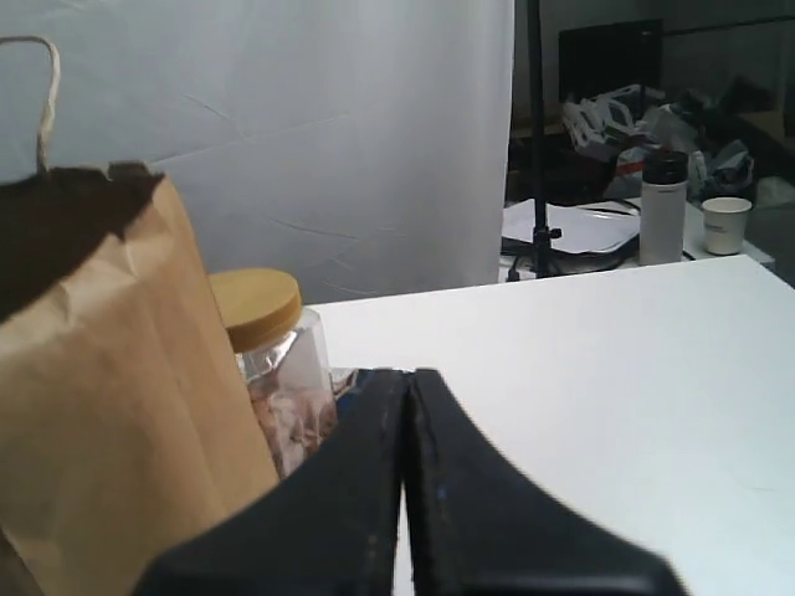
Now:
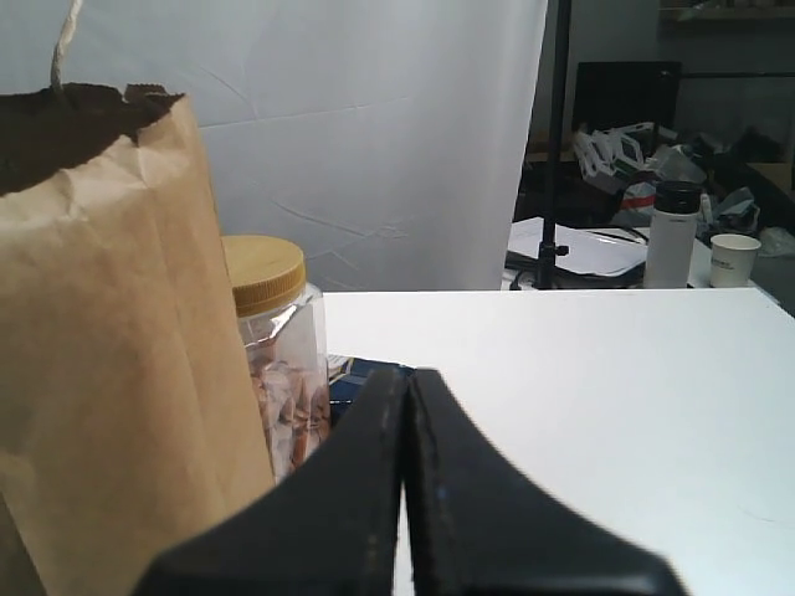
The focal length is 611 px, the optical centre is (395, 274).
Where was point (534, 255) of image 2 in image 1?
[529, 239]
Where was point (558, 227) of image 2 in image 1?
[550, 208]
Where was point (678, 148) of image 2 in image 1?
[667, 107]
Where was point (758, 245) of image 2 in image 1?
[749, 205]
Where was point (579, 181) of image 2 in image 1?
[571, 153]
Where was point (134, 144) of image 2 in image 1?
[121, 241]
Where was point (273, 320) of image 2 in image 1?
[275, 350]
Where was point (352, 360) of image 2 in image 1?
[357, 372]
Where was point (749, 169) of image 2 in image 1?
[740, 121]
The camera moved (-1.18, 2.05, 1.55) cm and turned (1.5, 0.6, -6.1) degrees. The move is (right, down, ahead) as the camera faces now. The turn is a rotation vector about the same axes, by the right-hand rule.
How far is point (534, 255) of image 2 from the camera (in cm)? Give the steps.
Same point in image 1: (529, 239)
Lens distortion: small
Corrected for the turn = (529, 239) rotated by (-1.5, -0.6, 6.1) degrees = (524, 269)
Shift in y = 269 − 255 = 14 px
Pixels from centre = 269 − 274 = -5 px
Depth = (focal length × move down − pixels from centre × move ahead) ÷ shift = (611 × 2.05 − (-5) × 1.55) ÷ 14 = (1252.55 − (-7.75)) ÷ 14 = 1260.3 ÷ 14 = 90.0 cm
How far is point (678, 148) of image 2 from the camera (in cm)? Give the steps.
Same point in image 1: (667, 107)
Lens distortion: small
Corrected for the turn = (667, 107) rotated by (-1.5, -0.6, 6.1) degrees = (673, 154)
Shift in y = 154 − 148 = 6 px, too small to triangulate
Depth ≈ 191.6 cm
